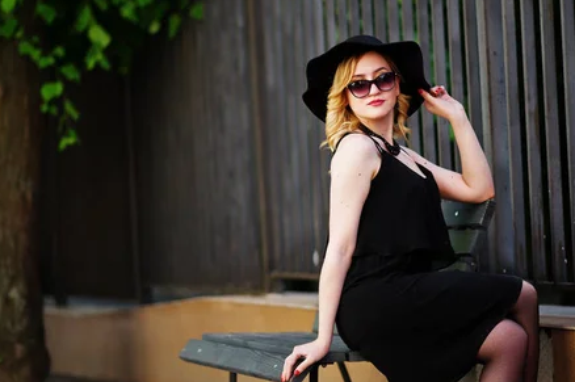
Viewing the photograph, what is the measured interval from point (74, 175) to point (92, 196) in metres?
0.28

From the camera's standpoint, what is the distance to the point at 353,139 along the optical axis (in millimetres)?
4239

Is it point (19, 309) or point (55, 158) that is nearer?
point (19, 309)

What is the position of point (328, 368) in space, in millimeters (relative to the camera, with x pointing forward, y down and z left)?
(6354, 888, -207)

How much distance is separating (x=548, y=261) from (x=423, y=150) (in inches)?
42.0

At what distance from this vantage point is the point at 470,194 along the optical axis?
4.68m

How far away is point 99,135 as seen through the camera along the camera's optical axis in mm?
10223

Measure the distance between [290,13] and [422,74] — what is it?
9.37 feet

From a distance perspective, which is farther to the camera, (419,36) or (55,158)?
(55,158)

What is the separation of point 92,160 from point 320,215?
3791 millimetres

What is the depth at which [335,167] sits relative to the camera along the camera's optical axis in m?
4.23

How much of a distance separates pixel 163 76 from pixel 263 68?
1781 millimetres

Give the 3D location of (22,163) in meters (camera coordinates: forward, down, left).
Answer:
(8.11, -0.18, 1.70)

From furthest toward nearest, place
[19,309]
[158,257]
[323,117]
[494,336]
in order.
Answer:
[158,257] → [19,309] → [323,117] → [494,336]

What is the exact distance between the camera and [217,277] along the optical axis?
28.0ft

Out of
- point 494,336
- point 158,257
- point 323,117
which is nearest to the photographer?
point 494,336

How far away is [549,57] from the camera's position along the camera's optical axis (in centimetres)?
502

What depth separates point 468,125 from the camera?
4619 millimetres

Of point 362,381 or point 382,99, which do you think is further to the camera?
point 362,381

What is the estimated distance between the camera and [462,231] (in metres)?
4.81

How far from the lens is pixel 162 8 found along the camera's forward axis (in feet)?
28.4

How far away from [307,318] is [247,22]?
2246mm

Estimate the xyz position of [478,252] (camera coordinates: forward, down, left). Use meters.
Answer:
(5.49, 0.27, -0.83)
